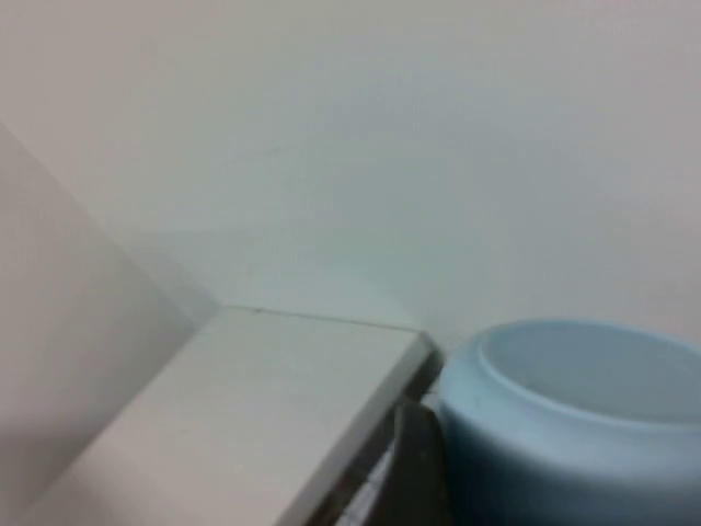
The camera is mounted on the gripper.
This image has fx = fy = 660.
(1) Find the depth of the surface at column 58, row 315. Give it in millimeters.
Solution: 884 mm
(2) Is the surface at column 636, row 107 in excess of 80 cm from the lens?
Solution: No
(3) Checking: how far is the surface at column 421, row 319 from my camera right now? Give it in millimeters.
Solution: 616 mm
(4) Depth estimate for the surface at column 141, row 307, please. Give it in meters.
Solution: 0.955 m
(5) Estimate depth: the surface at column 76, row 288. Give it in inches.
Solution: 35.2 in
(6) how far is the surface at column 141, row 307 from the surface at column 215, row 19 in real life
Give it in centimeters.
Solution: 58.0 cm
